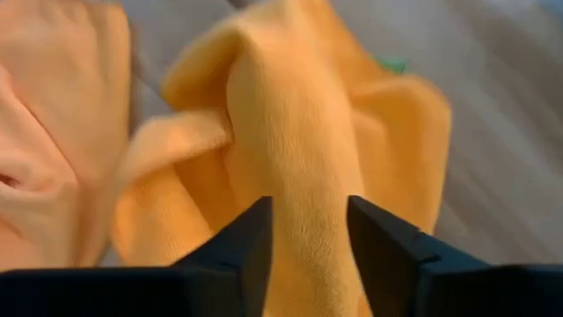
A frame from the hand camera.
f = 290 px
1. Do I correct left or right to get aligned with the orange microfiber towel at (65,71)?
It's left for the orange microfiber towel at (65,71).
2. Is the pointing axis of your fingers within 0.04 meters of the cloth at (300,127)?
yes
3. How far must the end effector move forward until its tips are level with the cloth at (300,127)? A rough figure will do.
About 2 inches, forward only.
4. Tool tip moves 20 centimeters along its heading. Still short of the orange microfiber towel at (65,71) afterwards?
no
